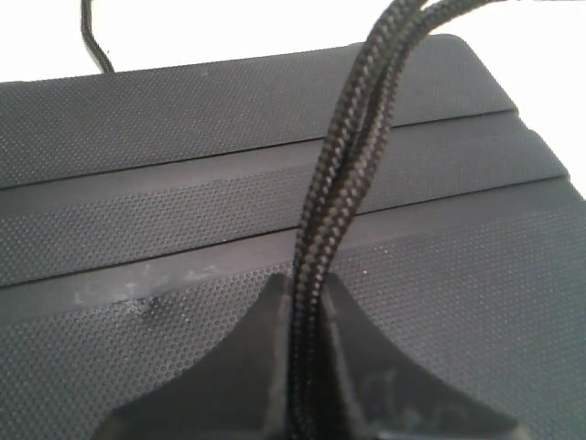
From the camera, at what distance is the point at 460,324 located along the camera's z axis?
14.1 centimetres

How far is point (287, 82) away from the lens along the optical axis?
20.0cm

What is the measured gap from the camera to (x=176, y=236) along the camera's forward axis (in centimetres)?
14.9

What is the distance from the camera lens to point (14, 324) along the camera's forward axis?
0.129 m

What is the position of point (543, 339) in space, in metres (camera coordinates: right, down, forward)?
(0.077, 0.042, 0.140)

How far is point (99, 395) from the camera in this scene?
0.120 meters

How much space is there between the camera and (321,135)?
0.597 feet

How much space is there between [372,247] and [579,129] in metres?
0.236

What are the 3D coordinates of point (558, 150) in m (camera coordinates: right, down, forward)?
(0.171, -0.033, 0.293)

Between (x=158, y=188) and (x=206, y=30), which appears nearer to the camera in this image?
(x=158, y=188)

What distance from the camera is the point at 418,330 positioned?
5.47 inches

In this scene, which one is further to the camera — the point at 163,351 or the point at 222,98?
the point at 222,98

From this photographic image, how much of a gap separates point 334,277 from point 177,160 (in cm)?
8.2

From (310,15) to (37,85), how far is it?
0.233m

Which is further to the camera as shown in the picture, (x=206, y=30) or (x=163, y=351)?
(x=206, y=30)

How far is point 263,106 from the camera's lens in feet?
0.623

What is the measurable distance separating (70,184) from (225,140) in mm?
57
